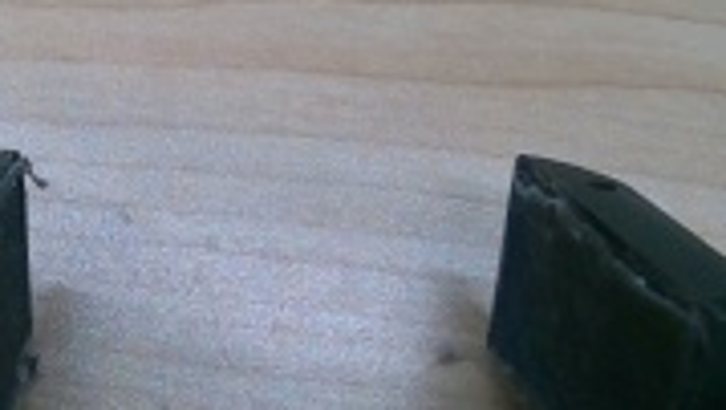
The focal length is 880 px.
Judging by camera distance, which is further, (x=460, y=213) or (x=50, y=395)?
(x=460, y=213)

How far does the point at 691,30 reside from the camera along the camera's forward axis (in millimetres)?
142

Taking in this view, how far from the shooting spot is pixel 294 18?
5.16 inches

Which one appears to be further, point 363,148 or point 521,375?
point 363,148

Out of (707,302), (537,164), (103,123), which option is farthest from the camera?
(103,123)

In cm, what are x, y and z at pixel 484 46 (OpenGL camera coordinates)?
(1.7, 2.3, -13.4)

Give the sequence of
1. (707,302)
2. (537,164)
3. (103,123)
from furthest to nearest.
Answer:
1. (103,123)
2. (537,164)
3. (707,302)

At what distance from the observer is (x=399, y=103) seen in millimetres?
127

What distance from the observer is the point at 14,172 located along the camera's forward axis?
0.08m

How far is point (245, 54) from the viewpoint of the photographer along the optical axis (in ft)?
0.41

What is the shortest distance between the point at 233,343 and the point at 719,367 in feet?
0.18

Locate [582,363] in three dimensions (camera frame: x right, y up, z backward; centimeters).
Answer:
(1.9, -1.4, -8.3)

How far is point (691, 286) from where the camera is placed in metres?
0.07

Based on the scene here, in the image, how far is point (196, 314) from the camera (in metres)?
0.11

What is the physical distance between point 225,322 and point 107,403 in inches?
0.68

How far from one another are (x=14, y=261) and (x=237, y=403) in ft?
0.11

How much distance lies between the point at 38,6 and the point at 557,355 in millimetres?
87

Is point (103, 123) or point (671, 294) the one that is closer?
point (671, 294)

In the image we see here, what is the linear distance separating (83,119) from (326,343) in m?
0.04

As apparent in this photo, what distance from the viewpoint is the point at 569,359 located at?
3.34 inches

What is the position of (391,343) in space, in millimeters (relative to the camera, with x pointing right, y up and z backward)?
(3, -17, -110)

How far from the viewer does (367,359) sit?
108mm
